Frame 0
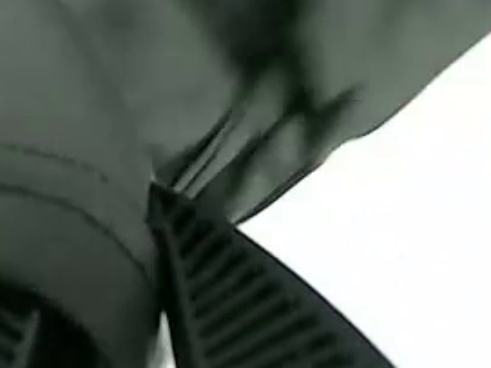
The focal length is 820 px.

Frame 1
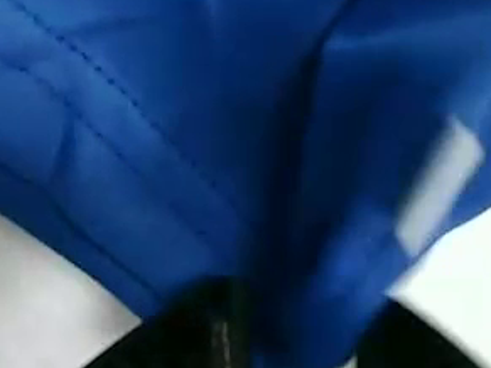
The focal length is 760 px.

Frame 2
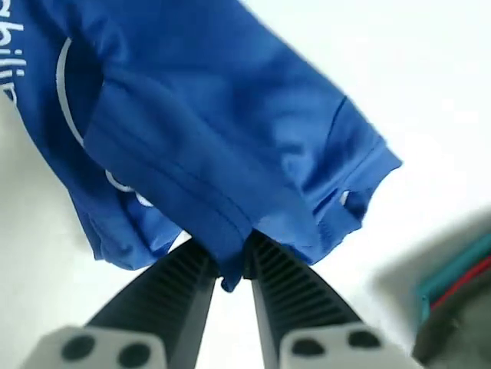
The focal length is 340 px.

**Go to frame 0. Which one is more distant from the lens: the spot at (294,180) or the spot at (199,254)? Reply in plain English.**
Looking at the spot at (294,180) and the spot at (199,254), the one further back is the spot at (294,180).

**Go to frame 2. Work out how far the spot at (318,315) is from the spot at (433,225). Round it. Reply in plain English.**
A straight line from the spot at (318,315) to the spot at (433,225) would be 22 centimetres long.

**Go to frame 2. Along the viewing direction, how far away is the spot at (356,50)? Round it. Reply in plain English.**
Along the camera's viewing axis, the spot at (356,50) is 25 centimetres out.

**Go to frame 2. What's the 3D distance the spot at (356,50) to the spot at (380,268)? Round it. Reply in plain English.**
The 3D distance between the spot at (356,50) and the spot at (380,268) comes to 16 centimetres.

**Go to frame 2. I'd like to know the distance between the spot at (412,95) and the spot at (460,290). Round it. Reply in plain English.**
In the real scene, the spot at (412,95) and the spot at (460,290) are separated by 14 centimetres, point to point.

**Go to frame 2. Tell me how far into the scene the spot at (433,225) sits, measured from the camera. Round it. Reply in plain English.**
Measured from the camera, the spot at (433,225) is 27 centimetres away.

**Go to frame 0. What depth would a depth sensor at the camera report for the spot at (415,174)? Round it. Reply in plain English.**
The spot at (415,174) is at a depth of 25 centimetres.

